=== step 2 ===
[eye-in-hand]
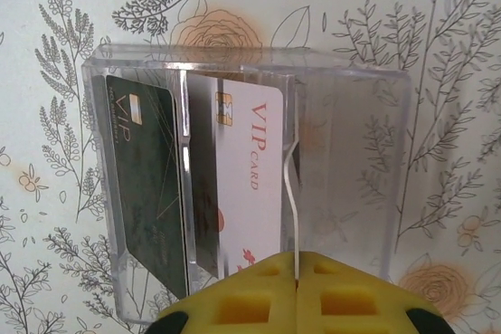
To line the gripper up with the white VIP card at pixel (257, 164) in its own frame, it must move 1.1 centimetres up.
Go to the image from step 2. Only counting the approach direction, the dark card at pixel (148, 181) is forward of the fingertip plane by 5.5 centimetres.
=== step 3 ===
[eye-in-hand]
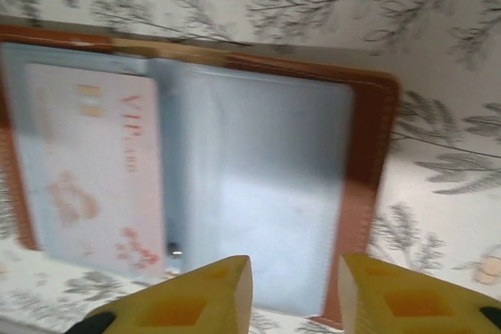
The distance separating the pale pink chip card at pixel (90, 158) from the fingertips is 9.5 centimetres.
